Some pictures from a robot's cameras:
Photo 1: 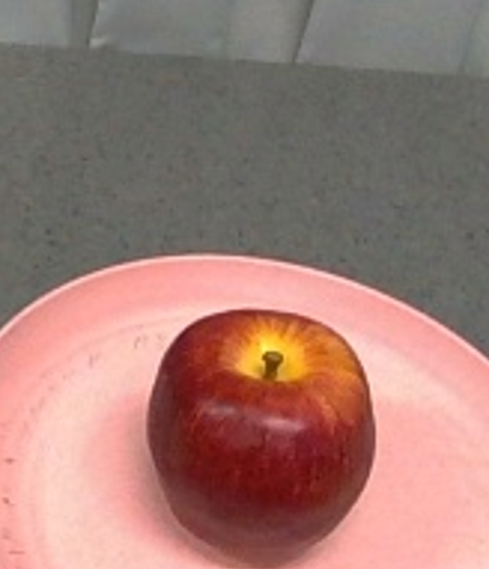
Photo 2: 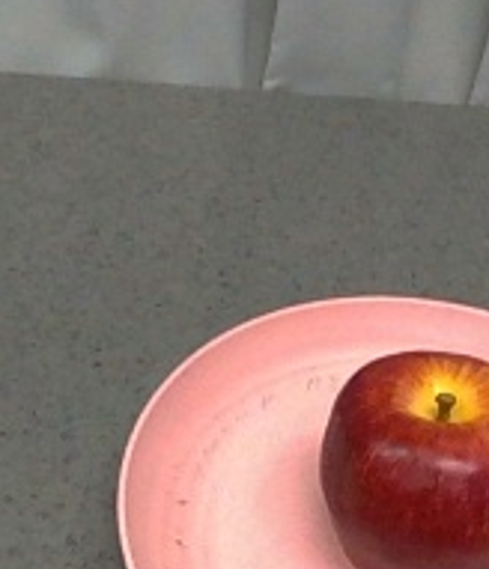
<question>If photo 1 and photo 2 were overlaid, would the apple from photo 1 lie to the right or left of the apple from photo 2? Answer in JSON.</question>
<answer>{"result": "left"}</answer>
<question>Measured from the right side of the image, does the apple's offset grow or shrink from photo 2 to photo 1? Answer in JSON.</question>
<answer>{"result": "grow"}</answer>
